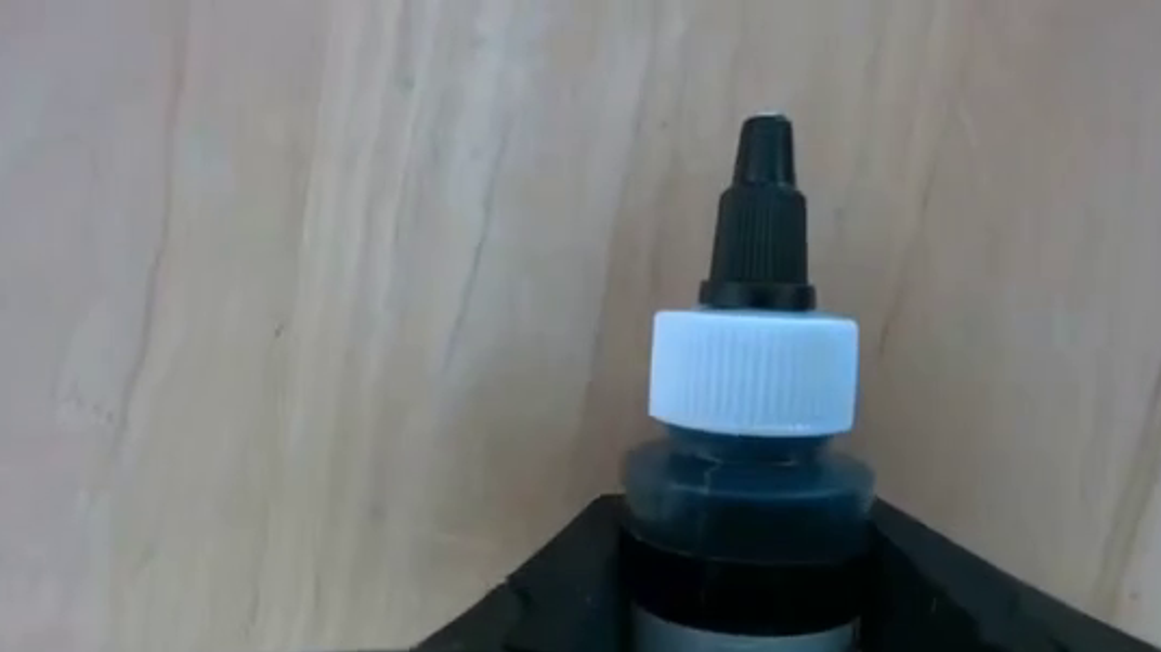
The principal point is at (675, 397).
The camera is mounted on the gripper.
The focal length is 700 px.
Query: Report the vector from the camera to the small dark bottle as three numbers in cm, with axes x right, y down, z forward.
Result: [0.8, 1.7, 7.8]
